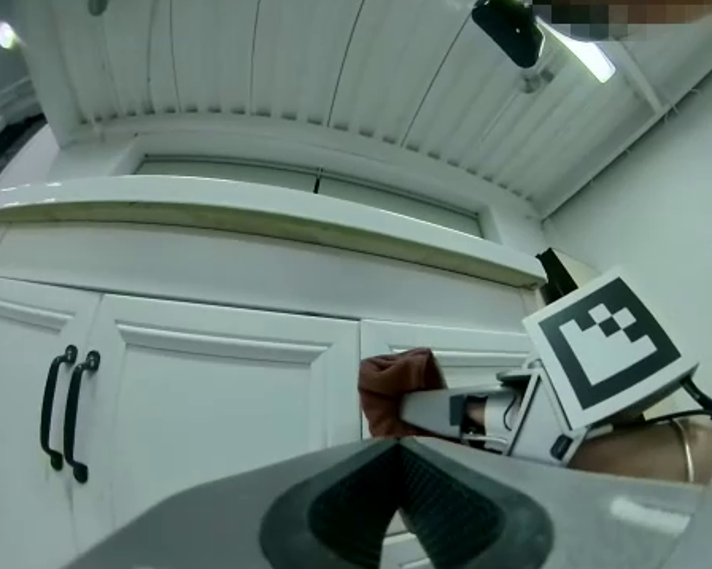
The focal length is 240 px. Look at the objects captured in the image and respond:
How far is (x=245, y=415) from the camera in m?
0.198

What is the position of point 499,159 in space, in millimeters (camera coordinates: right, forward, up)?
(1442, 2129, 1359)

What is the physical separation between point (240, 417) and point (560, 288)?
7.164 ft

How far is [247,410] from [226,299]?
115 mm

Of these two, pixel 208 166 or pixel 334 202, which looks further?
pixel 208 166

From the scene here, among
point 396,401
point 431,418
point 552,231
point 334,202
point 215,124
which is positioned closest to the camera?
point 431,418

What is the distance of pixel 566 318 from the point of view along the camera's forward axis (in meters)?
0.094

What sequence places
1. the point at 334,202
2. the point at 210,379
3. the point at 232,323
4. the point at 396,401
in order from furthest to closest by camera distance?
the point at 334,202, the point at 232,323, the point at 210,379, the point at 396,401

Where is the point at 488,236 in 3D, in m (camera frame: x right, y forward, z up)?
(1.357, 2.256, 0.539)

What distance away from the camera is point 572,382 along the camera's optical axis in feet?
0.249

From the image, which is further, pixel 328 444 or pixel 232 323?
pixel 232 323

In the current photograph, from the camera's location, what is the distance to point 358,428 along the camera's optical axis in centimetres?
20.8

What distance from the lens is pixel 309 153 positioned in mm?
2083

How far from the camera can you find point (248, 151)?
80.91 inches

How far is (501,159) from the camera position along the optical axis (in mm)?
2119

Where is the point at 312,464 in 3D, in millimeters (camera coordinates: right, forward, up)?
(-18, 73, -65)

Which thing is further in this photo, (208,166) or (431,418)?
(208,166)

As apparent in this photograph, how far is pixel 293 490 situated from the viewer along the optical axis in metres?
0.056

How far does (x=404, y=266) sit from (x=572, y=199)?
3150 mm

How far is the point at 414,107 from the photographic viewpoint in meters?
1.863

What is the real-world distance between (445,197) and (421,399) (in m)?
2.570

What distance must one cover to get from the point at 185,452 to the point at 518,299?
0.502m
